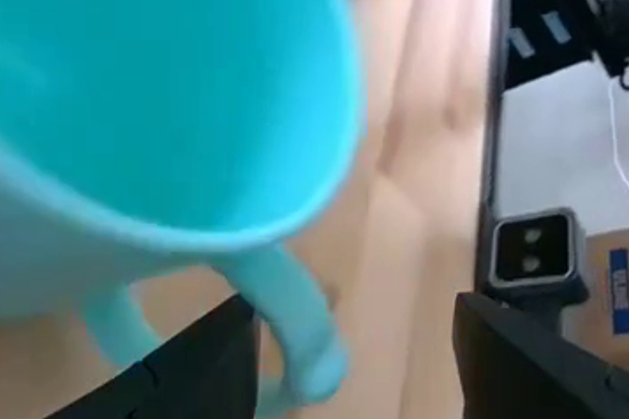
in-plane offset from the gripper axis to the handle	6.6 cm left, 2.4 cm down
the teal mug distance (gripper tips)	10.7 cm
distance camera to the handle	15.7 cm
